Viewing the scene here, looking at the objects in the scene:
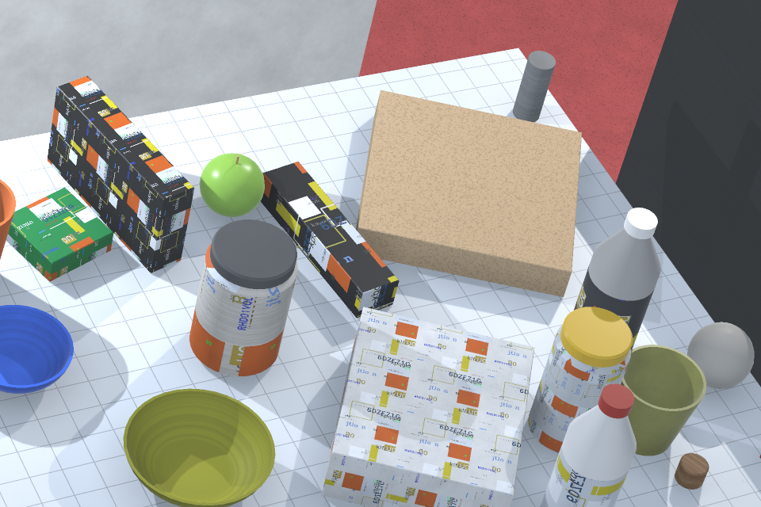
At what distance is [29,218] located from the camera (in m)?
2.62

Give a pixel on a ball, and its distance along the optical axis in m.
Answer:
[722,354], 2.621 m

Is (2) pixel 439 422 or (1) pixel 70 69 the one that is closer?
(2) pixel 439 422

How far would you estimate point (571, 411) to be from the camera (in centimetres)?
251.6

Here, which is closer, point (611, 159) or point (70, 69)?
point (70, 69)

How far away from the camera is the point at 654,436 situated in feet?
8.39

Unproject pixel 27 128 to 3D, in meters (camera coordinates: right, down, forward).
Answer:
(-0.426, -0.150, 3.200)

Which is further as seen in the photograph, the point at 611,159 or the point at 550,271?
the point at 611,159

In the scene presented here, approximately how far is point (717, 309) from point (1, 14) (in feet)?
2.96

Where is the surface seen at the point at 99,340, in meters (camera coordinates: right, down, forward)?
(-0.271, 0.084, 2.558)

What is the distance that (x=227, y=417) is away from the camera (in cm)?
249.0

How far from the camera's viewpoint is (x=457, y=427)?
2.48 metres

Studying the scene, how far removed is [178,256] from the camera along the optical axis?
2646mm

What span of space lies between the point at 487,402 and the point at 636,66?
81.61 inches

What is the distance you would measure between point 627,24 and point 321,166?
6.153ft

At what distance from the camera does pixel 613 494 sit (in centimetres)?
241.5

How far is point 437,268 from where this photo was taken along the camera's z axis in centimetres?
271.0

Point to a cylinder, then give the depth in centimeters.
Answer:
(691, 470), 254.9 centimeters

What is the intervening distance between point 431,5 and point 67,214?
1962 mm
